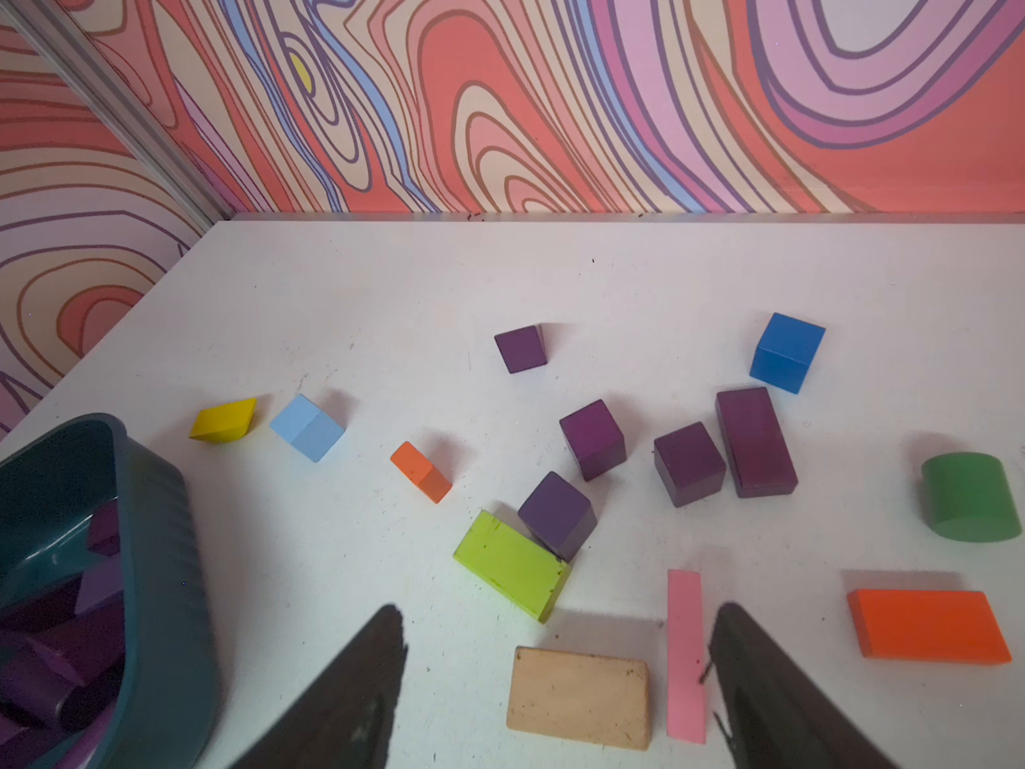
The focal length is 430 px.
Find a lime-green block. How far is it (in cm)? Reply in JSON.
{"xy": [510, 562], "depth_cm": 23.8}
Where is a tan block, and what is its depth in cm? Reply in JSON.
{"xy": [578, 695], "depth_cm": 18.7}
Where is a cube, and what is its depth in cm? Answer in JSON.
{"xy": [557, 512], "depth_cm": 23.3}
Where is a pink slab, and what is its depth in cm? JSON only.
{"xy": [686, 655], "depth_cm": 18.8}
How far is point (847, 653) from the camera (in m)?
0.199
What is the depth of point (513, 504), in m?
0.275
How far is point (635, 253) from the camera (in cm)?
37.9
